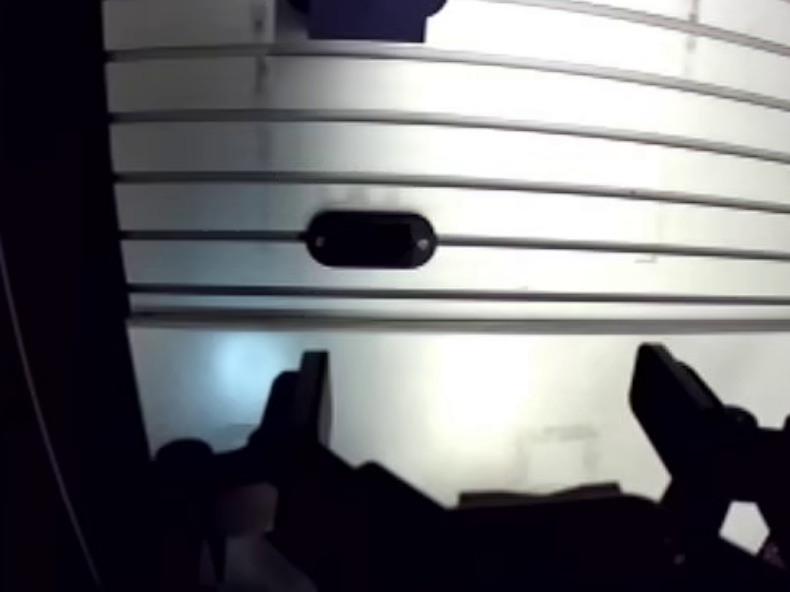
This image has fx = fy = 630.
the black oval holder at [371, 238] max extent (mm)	110
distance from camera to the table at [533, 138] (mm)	478
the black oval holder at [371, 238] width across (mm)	46
